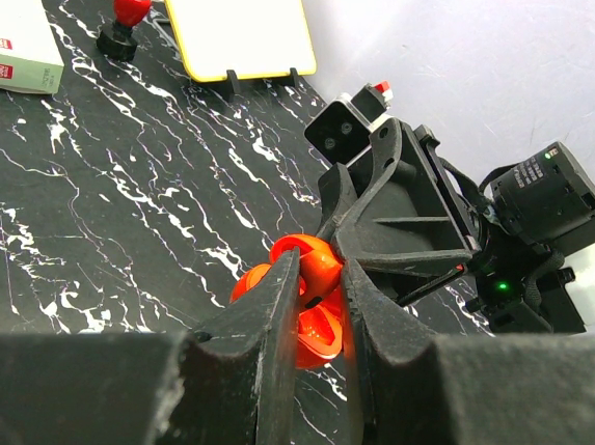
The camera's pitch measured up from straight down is 52 deg.
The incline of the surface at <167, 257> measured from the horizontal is 0 deg.
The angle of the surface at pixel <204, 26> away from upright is 58 deg.
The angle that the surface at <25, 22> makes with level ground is 2 deg.
